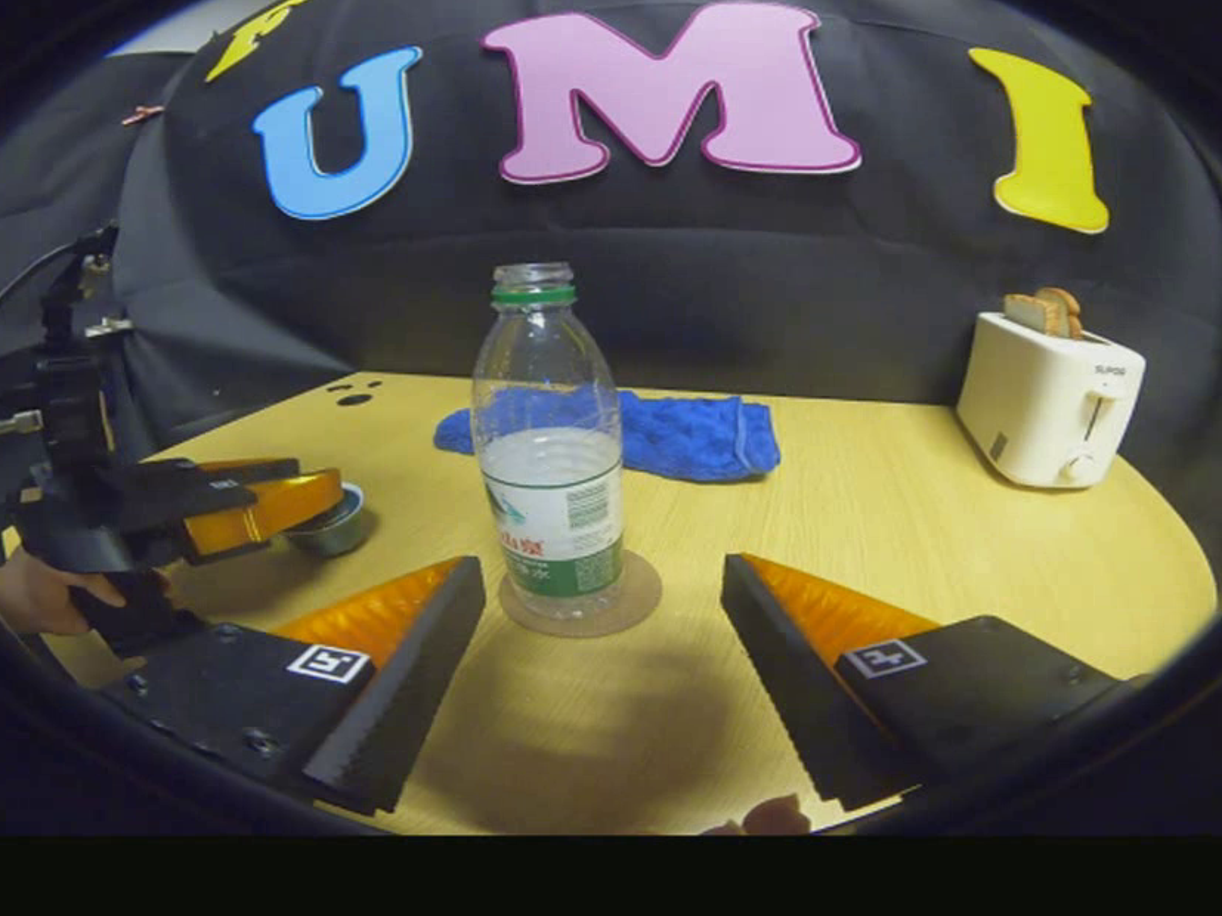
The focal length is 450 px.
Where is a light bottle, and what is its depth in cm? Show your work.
Location: (545, 443)
Endpoints: (472, 449), (621, 439)
Apparent span = √((621 - 472)² + (449 - 439)²) = 149 px
Actual span ≈ 6.4 cm
Distance = focal length × actual span / apparent span = 450 × 6.4 / 149 = 19.3 cm
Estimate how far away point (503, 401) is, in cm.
17.6
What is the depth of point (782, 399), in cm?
52.5
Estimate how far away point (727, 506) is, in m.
0.332
